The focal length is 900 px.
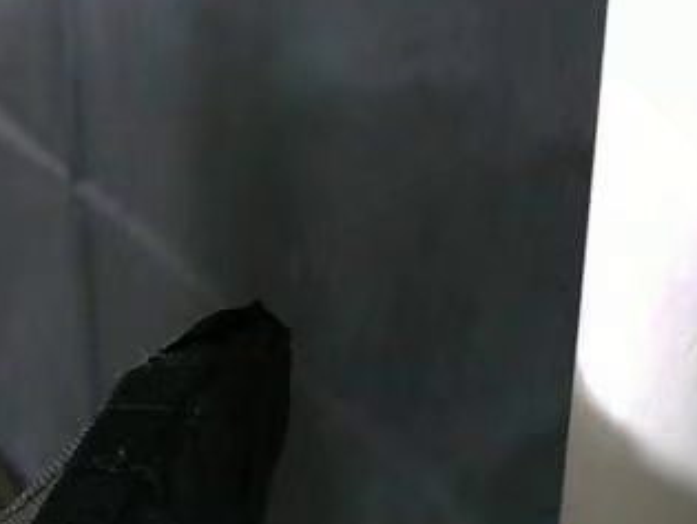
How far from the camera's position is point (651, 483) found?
0.235 ft

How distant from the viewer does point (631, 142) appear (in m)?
0.07

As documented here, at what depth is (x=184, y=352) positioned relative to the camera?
0.291ft

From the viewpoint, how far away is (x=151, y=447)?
7.2cm

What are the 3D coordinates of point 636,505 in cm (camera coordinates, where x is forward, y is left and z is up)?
(7.3, -2.5, -2.1)

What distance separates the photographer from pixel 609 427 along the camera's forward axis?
0.07 metres

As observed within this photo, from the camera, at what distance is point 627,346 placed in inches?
2.87

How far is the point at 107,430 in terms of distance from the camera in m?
0.08

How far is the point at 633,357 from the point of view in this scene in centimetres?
7.3

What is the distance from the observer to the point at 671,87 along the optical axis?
2.68 inches

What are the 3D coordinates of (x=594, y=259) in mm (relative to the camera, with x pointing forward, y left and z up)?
(79, -22, 0)
